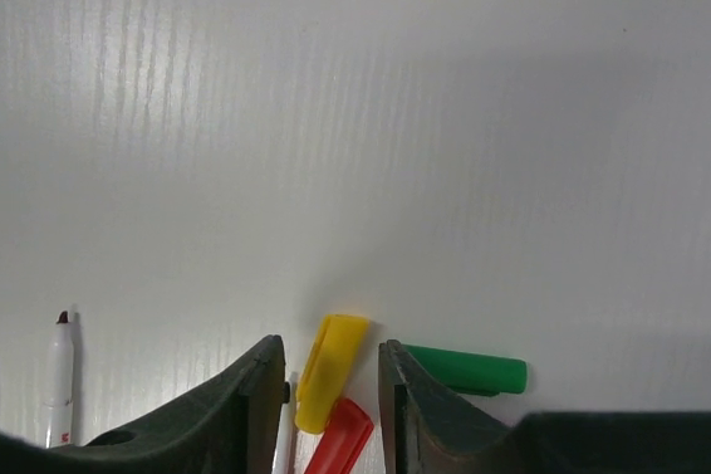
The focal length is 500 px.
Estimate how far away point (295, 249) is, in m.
0.162
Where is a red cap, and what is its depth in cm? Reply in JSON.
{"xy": [347, 433], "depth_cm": 16.2}
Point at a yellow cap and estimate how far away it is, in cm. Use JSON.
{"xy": [342, 335], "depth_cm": 15.8}
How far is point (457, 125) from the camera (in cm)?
15.2
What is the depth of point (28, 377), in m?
0.179
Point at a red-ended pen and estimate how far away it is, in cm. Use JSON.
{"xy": [57, 399], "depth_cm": 17.5}
